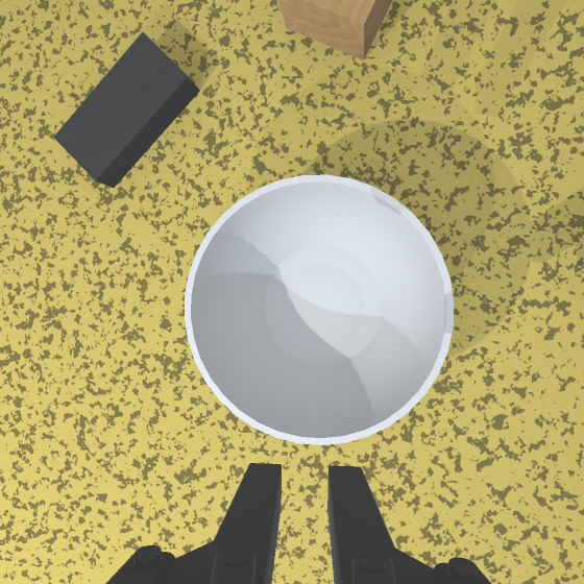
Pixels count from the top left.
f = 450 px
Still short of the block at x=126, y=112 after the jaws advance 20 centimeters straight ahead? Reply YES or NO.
NO
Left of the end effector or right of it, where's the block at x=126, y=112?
Left, I think.
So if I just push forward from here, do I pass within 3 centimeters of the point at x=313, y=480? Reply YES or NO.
NO
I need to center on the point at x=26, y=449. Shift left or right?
It's left for the point at x=26, y=449.
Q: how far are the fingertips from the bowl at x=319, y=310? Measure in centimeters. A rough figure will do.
About 12 centimeters straight-line.
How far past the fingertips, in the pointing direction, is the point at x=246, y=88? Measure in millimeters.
117 millimeters forward.
